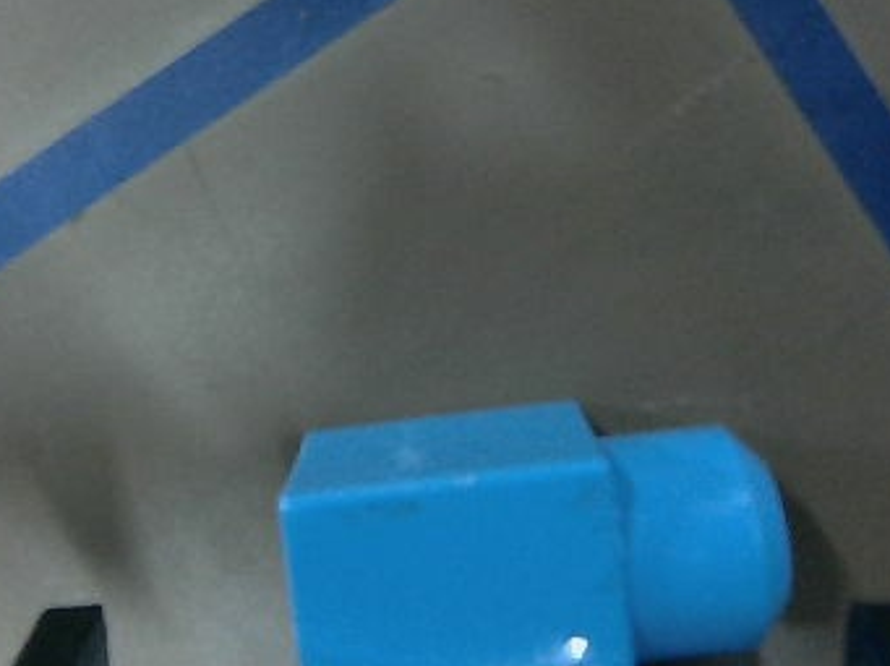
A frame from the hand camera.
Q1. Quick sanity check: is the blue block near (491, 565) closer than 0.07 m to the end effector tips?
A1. yes

